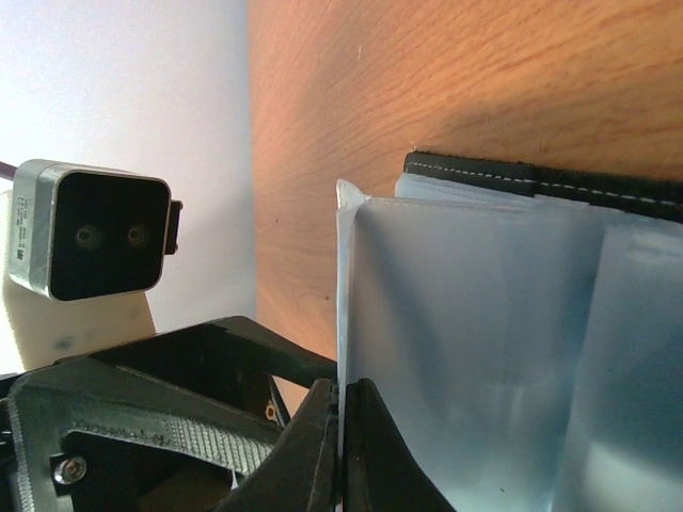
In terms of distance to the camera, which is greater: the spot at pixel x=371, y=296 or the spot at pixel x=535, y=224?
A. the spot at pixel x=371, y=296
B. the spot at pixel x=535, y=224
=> A. the spot at pixel x=371, y=296
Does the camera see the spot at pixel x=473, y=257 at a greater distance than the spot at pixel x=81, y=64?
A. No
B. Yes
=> A. No
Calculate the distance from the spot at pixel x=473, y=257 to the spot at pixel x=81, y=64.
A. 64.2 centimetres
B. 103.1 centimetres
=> A. 64.2 centimetres
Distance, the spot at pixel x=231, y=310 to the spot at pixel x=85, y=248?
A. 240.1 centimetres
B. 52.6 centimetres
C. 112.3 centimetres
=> B. 52.6 centimetres
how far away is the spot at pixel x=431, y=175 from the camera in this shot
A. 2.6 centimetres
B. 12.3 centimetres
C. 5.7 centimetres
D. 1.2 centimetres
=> B. 12.3 centimetres
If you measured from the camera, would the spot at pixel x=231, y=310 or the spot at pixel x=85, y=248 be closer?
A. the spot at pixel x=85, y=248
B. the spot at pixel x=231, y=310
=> A. the spot at pixel x=85, y=248
